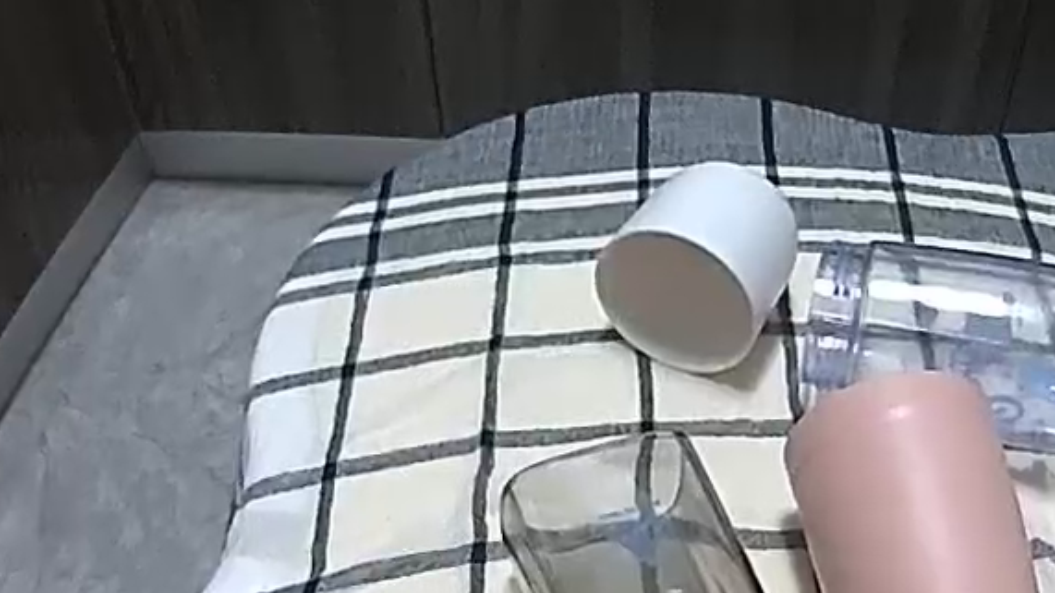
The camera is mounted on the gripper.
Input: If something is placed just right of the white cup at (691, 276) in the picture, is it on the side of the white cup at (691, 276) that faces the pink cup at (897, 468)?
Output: yes
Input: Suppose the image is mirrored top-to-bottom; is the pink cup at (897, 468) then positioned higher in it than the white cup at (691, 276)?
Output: yes
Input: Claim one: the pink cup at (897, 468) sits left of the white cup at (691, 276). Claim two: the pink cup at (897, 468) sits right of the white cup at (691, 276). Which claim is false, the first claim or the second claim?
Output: the first claim
